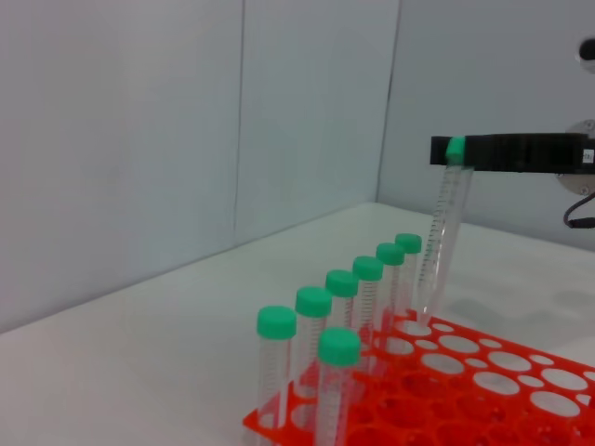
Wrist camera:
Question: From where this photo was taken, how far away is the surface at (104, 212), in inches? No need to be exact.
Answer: 21

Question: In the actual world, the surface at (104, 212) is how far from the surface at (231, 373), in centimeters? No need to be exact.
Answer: 20

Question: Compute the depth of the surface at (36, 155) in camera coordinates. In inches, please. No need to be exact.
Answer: 19

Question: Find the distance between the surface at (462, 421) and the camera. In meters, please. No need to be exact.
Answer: 0.33

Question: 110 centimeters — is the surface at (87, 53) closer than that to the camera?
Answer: Yes

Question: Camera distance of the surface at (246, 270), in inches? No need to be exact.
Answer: 26

